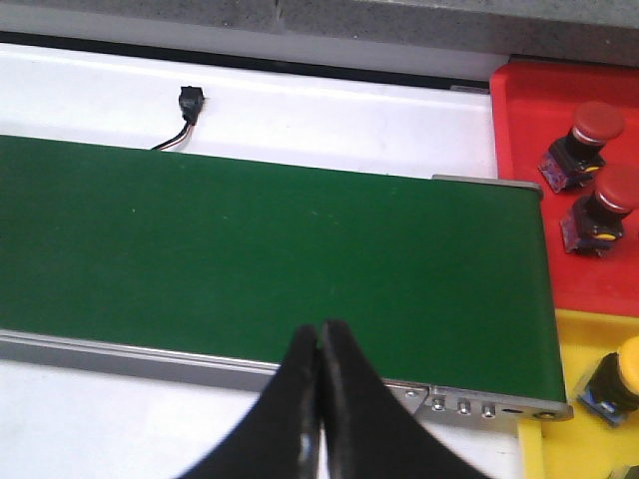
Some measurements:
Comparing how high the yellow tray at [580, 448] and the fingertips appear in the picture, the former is lower.
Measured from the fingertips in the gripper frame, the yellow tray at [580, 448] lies 0.169 m right, 0.178 m down and 0.156 m forward.
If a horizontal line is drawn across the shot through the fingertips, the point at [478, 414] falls below it.
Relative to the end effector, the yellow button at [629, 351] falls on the right.
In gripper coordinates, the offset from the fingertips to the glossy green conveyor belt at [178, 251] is 0.096 m left, 0.058 m down and 0.200 m forward.
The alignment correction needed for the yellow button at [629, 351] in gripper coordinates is 0.176 m right and 0.096 m down.
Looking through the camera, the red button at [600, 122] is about 0.372 m away.
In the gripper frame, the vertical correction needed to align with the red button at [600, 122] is 0.015 m up.
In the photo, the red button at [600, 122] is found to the right of the gripper.
